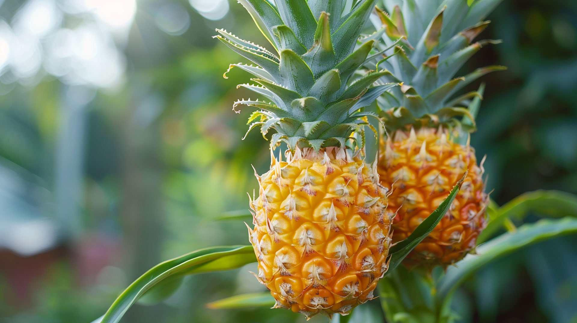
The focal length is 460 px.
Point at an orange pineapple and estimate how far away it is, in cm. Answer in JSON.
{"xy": [428, 188], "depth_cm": 41.9}
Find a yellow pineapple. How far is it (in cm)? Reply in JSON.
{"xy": [320, 231], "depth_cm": 36.0}
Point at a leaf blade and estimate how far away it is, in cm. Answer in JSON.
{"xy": [423, 228], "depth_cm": 37.3}
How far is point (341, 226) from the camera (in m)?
0.36
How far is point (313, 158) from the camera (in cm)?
39.5
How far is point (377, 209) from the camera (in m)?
0.37
